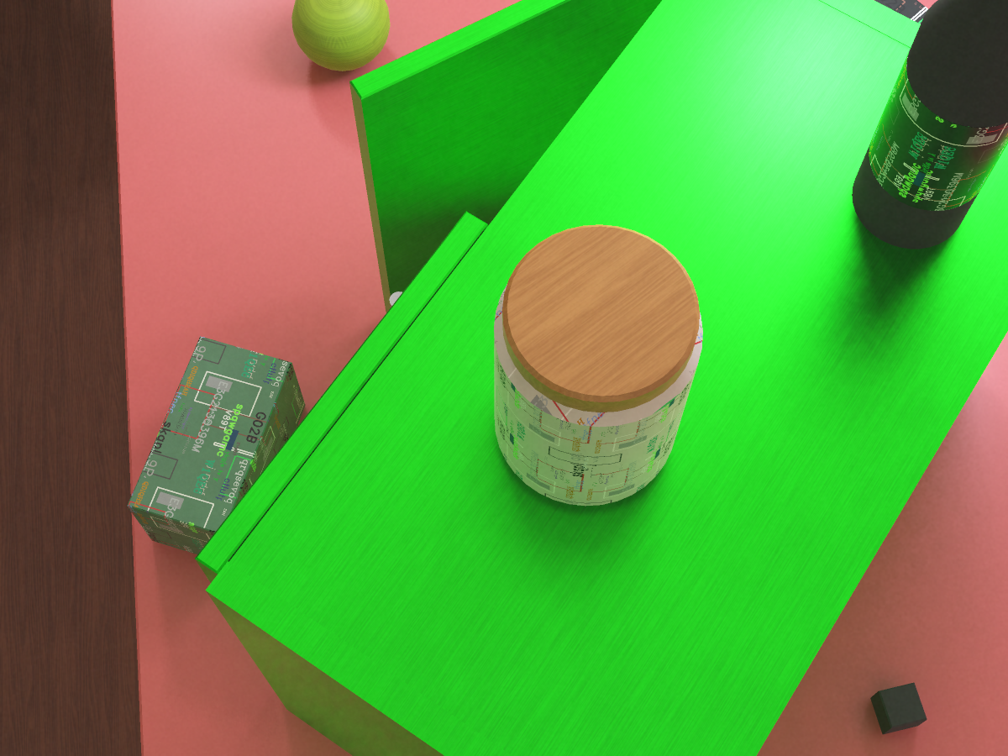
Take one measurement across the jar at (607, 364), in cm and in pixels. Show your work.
Real size: about 8.6 cm
Edges: (494, 364), (697, 364)
Apparent size = 697 - 494 = 203 px
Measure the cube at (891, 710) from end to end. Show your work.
Real size: about 2.9 cm
Edges: (876, 715), (920, 701)
Apparent size = sqrt((920 - 876)^2 + (715 - 701)^2) = 46 px
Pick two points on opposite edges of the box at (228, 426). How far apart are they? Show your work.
Real size: about 14.3 cm
Edges: (176, 548), (260, 353)
Apparent size = sqrt((260 - 176)^2 + (548 - 353)^2) = 212 px
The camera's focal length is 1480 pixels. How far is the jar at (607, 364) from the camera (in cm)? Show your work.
Depth = focal length * real size / apparent size = 1480 * 8.6 / 203 = 62.7 cm
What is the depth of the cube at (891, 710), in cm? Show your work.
Depth = focal length * real size / apparent size = 1480 * 2.9 / 46 = 93.3 cm
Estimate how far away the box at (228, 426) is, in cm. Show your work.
Depth = focal length * real size / apparent size = 1480 * 14.3 / 212 = 99.8 cm
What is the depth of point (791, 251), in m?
0.774
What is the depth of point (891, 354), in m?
0.750
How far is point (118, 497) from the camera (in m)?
1.962
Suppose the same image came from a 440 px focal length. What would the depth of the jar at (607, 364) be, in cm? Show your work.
Depth = focal length * real size / apparent size = 440 * 8.6 / 203 = 18.6 cm
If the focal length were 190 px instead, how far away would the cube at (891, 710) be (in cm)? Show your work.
Depth = focal length * real size / apparent size = 190 * 2.9 / 46 = 12.0 cm
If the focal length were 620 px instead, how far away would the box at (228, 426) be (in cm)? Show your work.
Depth = focal length * real size / apparent size = 620 * 14.3 / 212 = 41.8 cm
